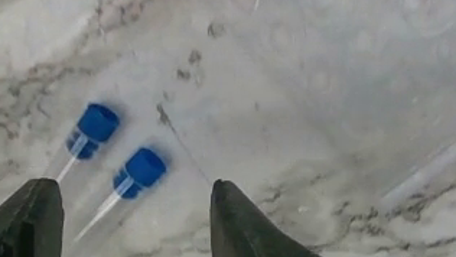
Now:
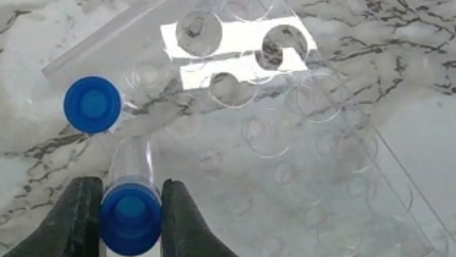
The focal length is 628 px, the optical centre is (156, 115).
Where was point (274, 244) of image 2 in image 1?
[366, 38]
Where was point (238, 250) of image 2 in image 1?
[326, 49]
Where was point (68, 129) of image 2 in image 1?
out of view
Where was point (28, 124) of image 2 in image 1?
out of view
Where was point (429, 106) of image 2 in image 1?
out of view
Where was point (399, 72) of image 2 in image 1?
out of view
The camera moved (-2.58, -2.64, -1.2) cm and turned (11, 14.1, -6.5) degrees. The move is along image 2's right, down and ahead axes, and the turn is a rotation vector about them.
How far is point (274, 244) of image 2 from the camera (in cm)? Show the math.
In image 1: (366, 38)
Lens distortion: small
With the camera's turn undone = (366, 38) rotated by (-11, -14.1, 6.5) degrees = (204, 175)
Parallax in x = 204 - 274 = -70 px
Pixels from centre = 204 - 156 = 48 px
Depth = (focal length * move right - pixels from centre * move ahead) / parallax = (628 * (-2.58) - 48 * (-1.2)) / (-70) = (-1620.24 - (-57.6)) / (-70) = -1562.64 / (-70) = 22.3 cm
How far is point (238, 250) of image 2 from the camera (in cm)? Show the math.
In image 1: (326, 49)
Lens distortion: small
With the camera's turn undone = (326, 49) rotated by (-11, -14.1, 6.5) degrees = (167, 181)
Parallax in x = 167 - 238 = -71 px
Pixels from centre = 167 - 156 = 11 px
Depth = (focal length * move right - pixels from centre * move ahead) / parallax = (628 * (-2.58) - 11 * (-1.2)) / (-71) = (-1620.24 - (-13.2)) / (-71) = -1607.04 / (-71) = 22.6 cm
